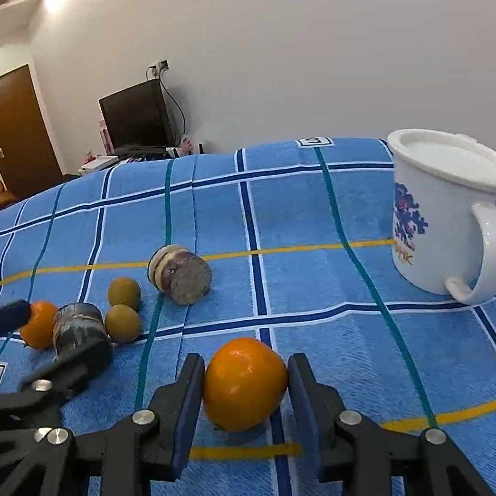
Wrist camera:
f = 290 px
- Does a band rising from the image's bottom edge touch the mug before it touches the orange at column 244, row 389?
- No
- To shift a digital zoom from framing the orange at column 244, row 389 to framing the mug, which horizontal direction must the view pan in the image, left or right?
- Right
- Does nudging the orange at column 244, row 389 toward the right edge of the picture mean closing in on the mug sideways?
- Yes
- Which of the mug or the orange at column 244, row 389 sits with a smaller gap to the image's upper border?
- The mug
